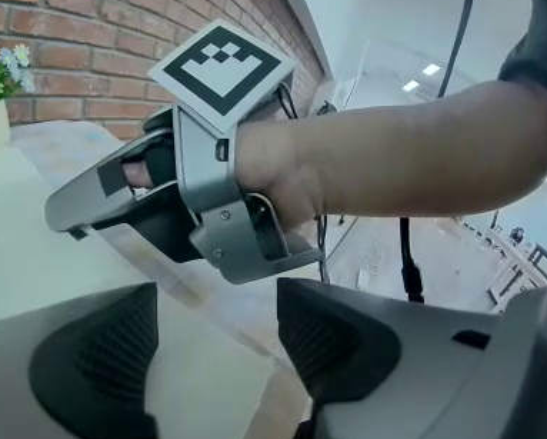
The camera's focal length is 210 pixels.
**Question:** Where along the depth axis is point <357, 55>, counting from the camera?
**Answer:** Approx. 2066 millimetres

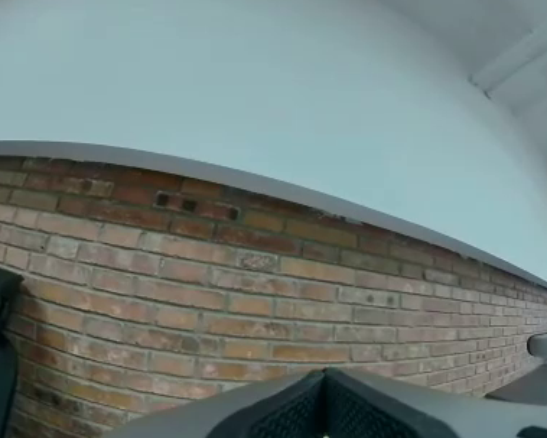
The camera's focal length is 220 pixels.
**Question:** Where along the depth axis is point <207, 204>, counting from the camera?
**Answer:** Approx. 605 millimetres

